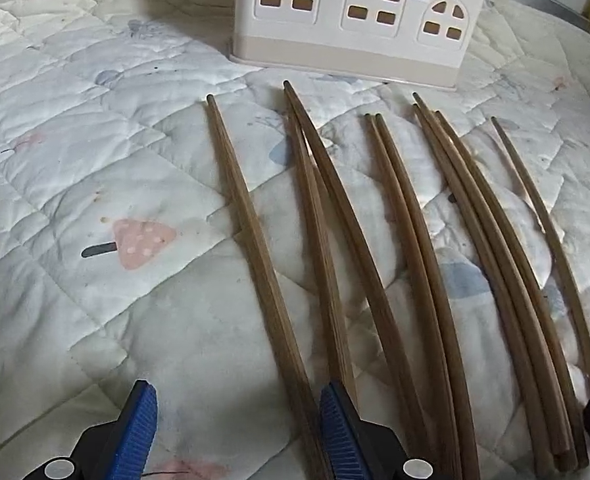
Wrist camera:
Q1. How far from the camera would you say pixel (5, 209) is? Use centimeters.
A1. 15.8 centimeters

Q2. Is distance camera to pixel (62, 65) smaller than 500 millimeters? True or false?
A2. true

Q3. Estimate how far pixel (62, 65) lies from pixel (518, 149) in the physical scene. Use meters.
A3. 0.356 meters

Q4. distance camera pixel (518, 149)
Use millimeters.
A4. 271 millimeters

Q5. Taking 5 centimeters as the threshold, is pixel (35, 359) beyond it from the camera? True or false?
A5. true

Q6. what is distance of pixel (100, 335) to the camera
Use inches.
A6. 5.0 inches

